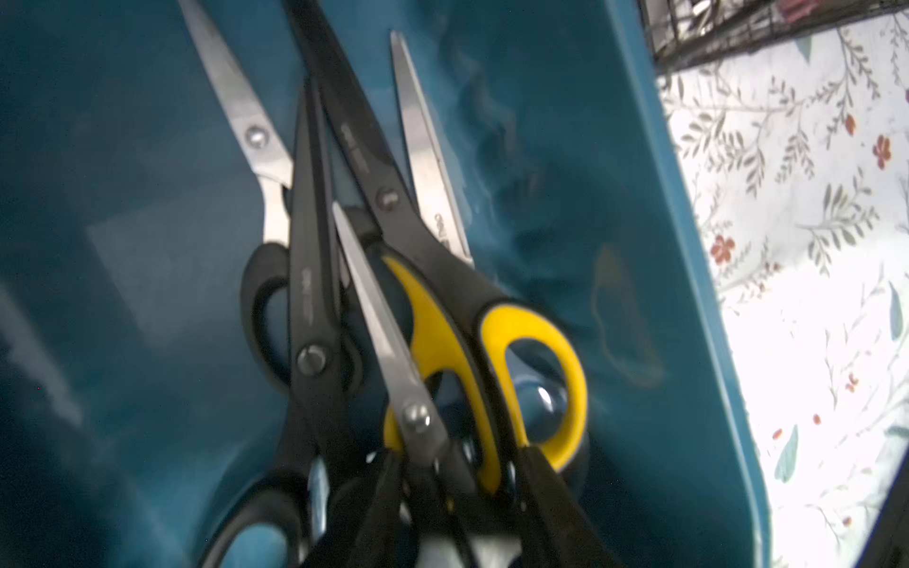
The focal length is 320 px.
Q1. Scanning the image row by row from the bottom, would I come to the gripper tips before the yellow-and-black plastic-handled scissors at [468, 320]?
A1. Yes.

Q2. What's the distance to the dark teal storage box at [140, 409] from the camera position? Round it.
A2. Looks like 9 centimetres.

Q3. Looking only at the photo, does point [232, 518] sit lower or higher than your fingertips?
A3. Point [232, 518] is lower in the photo.

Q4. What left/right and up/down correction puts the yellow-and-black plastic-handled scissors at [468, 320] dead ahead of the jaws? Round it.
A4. The move is 0 centimetres right and 4 centimetres up.

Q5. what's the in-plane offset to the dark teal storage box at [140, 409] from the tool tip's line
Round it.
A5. Go 9 centimetres left and 2 centimetres up.

